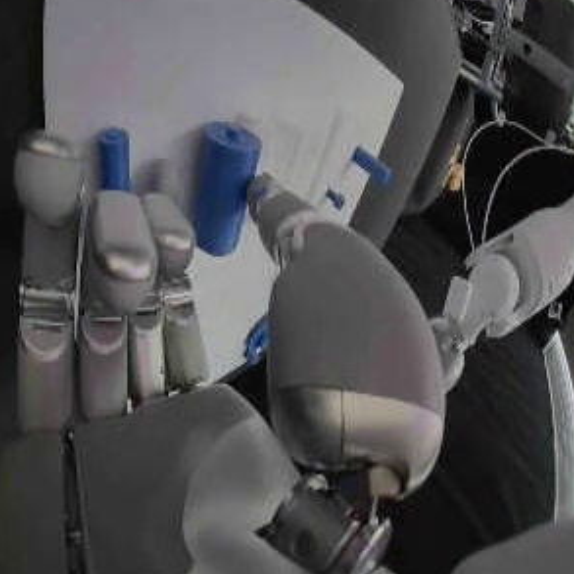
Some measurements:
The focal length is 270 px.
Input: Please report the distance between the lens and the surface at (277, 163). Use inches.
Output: 7.6 inches or so.
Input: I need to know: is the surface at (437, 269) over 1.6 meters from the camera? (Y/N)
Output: Y
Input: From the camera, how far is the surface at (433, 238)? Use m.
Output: 2.560 meters.
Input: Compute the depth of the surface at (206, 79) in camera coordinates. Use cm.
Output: Roughly 11.3 centimeters.
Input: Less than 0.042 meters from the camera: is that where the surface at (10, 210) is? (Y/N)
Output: N
